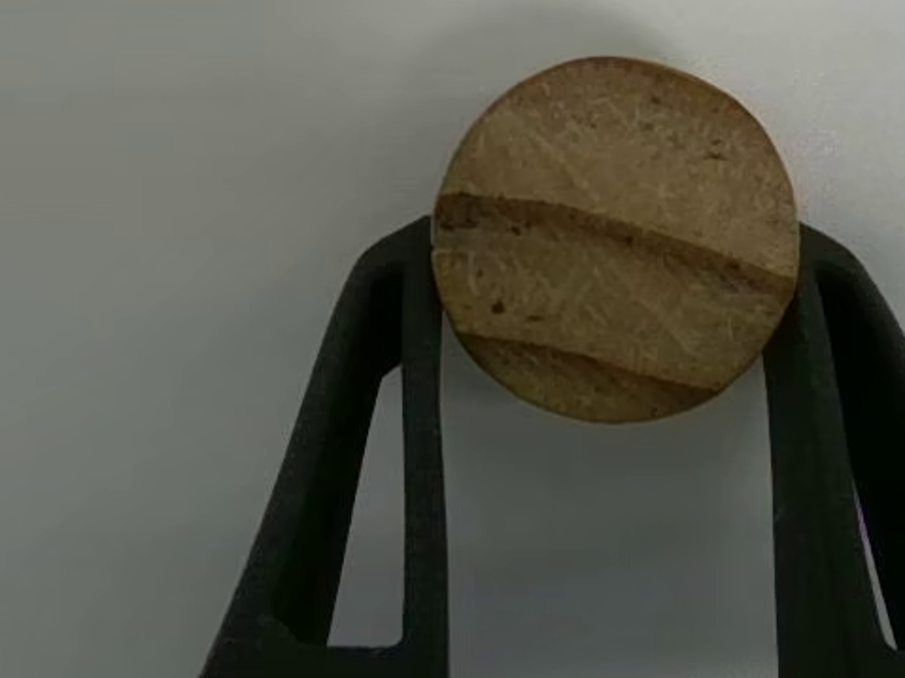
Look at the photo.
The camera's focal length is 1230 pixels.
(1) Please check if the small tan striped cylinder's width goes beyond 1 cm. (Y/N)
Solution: Y
